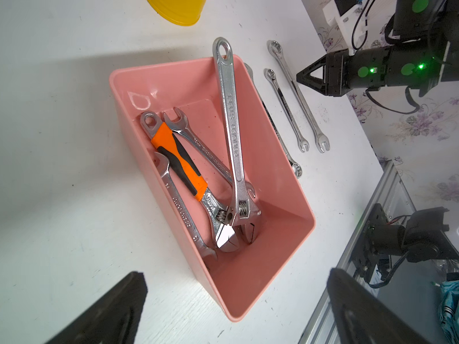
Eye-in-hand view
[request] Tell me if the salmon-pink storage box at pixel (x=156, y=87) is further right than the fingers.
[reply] nope
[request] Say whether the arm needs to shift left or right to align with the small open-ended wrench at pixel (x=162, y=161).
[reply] From what I can see, left.
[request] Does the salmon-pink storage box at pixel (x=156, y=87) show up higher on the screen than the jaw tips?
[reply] Yep.
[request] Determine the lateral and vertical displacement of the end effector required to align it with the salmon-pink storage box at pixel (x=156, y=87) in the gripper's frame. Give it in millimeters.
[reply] It's 90 mm left and 68 mm up.
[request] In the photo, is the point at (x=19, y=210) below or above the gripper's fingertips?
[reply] The point at (x=19, y=210) appears above the gripper's fingertips in the photo.
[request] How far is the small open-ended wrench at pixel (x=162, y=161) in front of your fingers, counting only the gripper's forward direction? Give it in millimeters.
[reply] About 151 mm along the axis.
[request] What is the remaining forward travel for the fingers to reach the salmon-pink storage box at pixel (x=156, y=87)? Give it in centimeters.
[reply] 16.5 cm along the approach axis.
